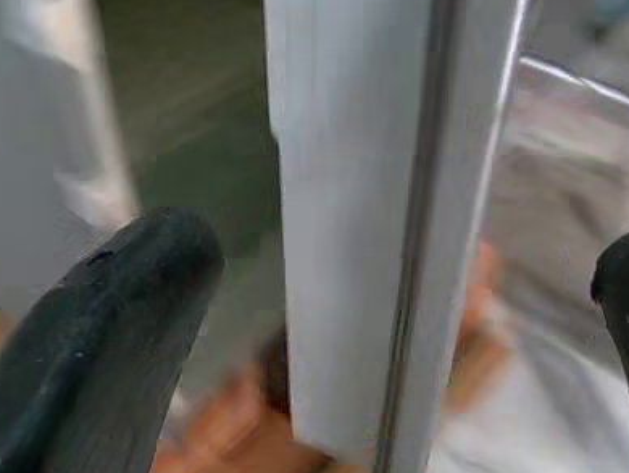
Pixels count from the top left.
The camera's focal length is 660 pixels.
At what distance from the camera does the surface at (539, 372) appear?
101.7 centimeters.
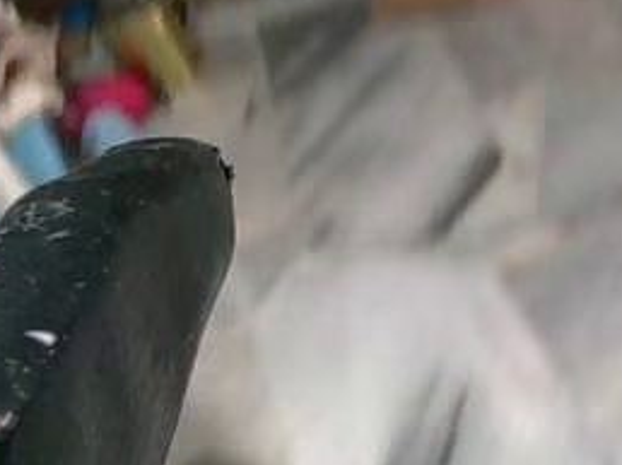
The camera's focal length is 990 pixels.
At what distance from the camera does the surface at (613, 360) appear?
107.7 centimeters.
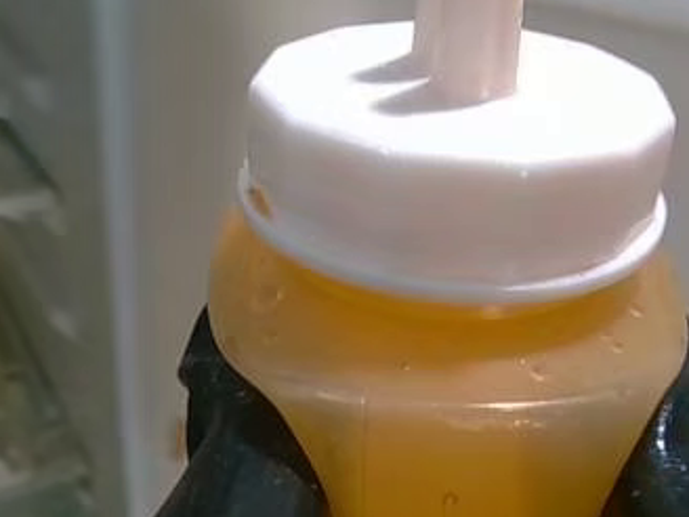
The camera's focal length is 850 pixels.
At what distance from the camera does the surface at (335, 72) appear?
6.6 centimeters.
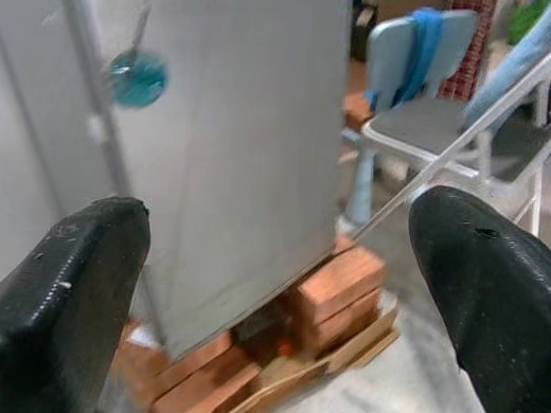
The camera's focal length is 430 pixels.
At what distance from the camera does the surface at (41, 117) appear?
73.2 centimeters.
